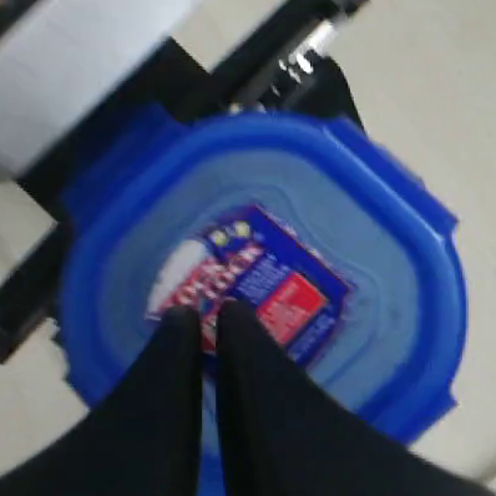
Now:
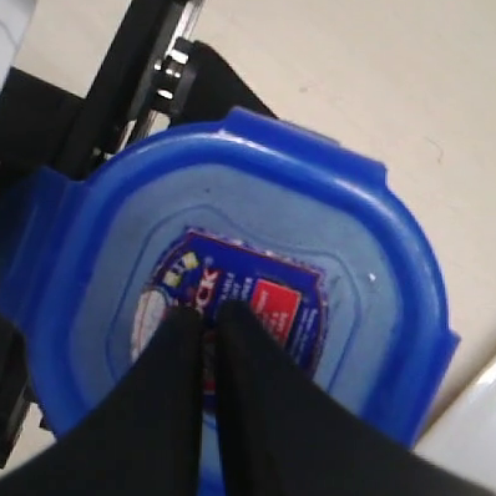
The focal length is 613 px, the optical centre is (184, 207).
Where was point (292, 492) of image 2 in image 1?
on the gripper
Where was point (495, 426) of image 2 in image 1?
out of view
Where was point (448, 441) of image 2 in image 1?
out of view
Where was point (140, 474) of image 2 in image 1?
on the gripper
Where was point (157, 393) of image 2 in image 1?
on the gripper
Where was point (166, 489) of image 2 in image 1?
on the gripper
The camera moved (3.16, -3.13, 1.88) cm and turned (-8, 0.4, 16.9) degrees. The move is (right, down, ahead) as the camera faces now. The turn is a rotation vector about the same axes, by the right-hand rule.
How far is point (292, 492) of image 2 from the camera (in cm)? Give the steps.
Same point in image 1: it moves with the camera, so can't triangulate
Depth by eye ≈ 5.6 cm
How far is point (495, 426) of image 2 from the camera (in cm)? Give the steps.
Same point in image 1: out of view, so can't triangulate
Depth by eye ≈ 28.4 cm
